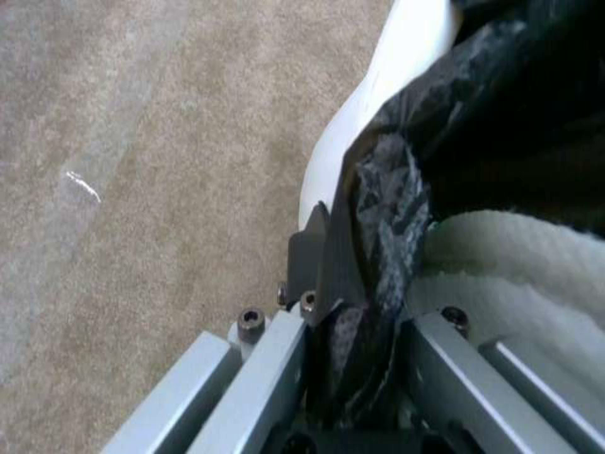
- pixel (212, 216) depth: 14 inches.
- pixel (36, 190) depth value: 13 inches.
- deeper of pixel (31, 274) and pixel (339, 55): Pixel (339, 55).
